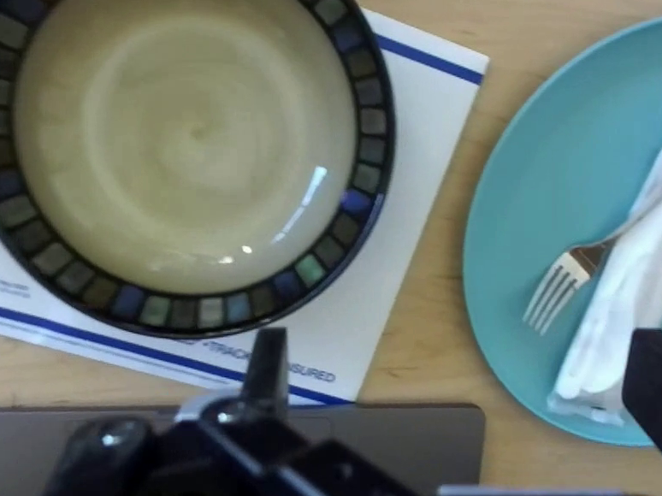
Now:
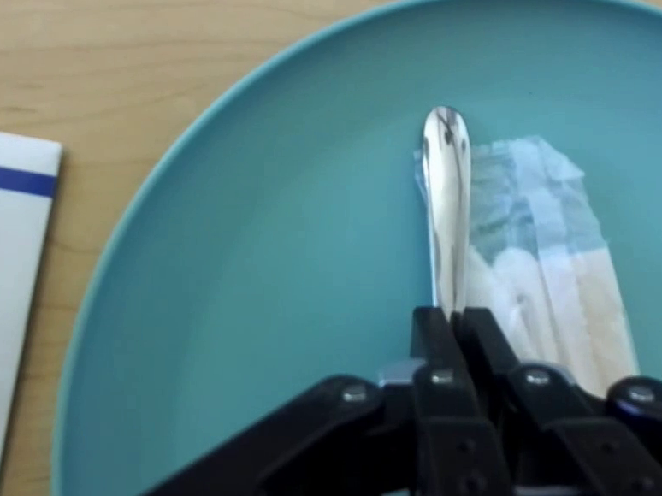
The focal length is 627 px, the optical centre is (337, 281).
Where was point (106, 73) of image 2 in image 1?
[516, 19]
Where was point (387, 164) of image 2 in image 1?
[642, 95]
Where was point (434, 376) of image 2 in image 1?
on the gripper
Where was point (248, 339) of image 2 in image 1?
[554, 172]
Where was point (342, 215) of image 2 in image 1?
[613, 118]
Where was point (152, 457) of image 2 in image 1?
[503, 219]
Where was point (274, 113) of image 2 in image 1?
[600, 62]
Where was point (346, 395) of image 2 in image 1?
on the gripper
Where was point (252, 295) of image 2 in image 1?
[561, 152]
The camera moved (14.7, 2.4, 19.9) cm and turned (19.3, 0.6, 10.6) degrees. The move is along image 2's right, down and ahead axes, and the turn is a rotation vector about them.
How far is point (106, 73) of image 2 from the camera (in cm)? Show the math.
In image 1: (516, 19)
Lens distortion: small
Without the rotation = (516, 19) rotated by (-19.3, -0.6, -10.6) degrees = (466, 219)
Parallax in x = 466 - 106 = 360 px
Pixels from centre = 466 - 337 = 129 px
Depth = (focal length * move right - pixels from centre * move ahead) / parallax = (627 * 14.7 - 129 * 19.9) / 360 = (9216.9 - 2567.1) / 360 = 6649.8 / 360 = 18.5 cm
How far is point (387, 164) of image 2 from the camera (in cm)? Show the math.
In image 1: (642, 95)
Lens distortion: small
Without the rotation = (642, 95) rotated by (-19.3, -0.6, -10.6) degrees = (600, 262)
Parallax in x = 600 - 387 = 213 px
Pixels from centre = 600 - 337 = 263 px
Depth = (focal length * move right - pixels from centre * move ahead) / parallax = (627 * 14.7 - 263 * 19.9) / 213 = (9216.9 - 5233.7) / 213 = 3983.2 / 213 = 18.7 cm
